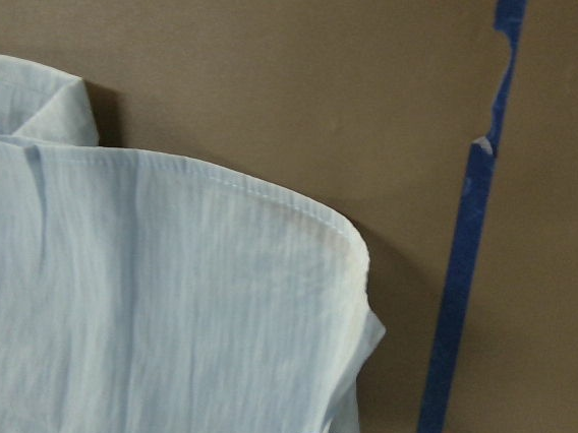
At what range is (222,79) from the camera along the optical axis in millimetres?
209

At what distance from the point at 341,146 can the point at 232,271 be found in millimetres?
74

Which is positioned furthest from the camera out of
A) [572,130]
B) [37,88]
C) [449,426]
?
[37,88]

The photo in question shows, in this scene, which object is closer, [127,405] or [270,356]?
[270,356]

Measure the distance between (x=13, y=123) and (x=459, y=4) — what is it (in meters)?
0.217

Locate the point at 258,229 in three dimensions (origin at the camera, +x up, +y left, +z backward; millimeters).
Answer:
(-6, 13, -208)

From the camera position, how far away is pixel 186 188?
21.7 centimetres

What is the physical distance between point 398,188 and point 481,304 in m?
0.057

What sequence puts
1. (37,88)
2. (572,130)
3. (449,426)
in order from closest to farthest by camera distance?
(572,130)
(449,426)
(37,88)

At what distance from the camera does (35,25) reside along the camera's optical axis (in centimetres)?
23.1

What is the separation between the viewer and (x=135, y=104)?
0.727 feet

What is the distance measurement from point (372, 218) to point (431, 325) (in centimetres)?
5.0

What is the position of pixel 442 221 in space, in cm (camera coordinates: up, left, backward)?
(-0.2, -6.1, -19.0)

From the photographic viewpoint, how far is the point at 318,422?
20.7 centimetres

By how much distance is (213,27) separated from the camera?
0.207m

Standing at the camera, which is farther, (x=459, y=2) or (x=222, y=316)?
(x=222, y=316)

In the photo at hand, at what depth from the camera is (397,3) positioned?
0.186 metres

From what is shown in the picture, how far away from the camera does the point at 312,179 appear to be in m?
0.203

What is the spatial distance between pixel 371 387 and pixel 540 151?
118 millimetres

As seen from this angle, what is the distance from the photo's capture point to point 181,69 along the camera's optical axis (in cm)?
21.3

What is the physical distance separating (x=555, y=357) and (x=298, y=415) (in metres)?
0.107

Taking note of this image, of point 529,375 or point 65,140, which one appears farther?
point 65,140

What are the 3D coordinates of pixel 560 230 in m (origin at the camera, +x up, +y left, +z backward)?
(-0.005, -0.102, -0.180)
